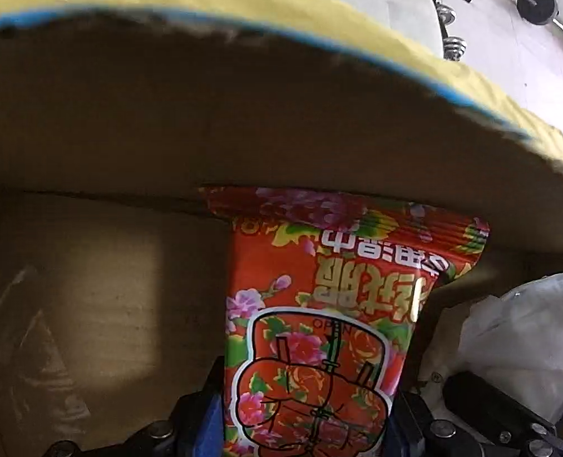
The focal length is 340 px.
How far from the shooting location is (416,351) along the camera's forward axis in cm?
15.9

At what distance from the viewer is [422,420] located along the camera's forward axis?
78 millimetres

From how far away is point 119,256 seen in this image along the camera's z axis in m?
0.12

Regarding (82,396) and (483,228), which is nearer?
(483,228)

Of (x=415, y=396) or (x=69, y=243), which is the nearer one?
(x=415, y=396)

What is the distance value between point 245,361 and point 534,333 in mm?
119

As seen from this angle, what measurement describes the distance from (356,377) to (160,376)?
8.0cm

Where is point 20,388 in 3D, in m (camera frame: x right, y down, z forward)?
(-0.111, 0.062, 0.101)

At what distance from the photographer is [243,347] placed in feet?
0.30

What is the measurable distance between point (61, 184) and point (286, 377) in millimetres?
96

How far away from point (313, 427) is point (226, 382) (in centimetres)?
3.0

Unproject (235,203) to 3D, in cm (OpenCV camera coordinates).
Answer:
(-1.3, -0.7, 9.5)

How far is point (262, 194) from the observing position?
93 mm

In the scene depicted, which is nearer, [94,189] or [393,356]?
[393,356]

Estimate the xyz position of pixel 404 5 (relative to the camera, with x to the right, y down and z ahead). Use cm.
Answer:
(23.5, -45.5, 54.9)

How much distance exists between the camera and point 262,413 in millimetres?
91

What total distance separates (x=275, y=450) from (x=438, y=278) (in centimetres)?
7.2

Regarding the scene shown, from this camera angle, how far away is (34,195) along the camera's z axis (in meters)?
0.11

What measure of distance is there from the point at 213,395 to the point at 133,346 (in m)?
0.05

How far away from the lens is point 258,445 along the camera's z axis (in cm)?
9.1

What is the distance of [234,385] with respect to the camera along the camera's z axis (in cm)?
9.2
